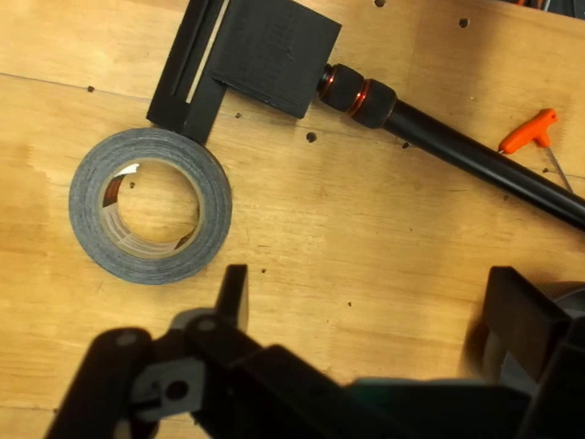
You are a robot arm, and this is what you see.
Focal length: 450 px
narrower than 200 millimeters, the tape roll? Return a boolean. True
depth of the tape roll
Reply in plain English. From the viewpoint of this photo, the tape roll is 365 millimeters away.
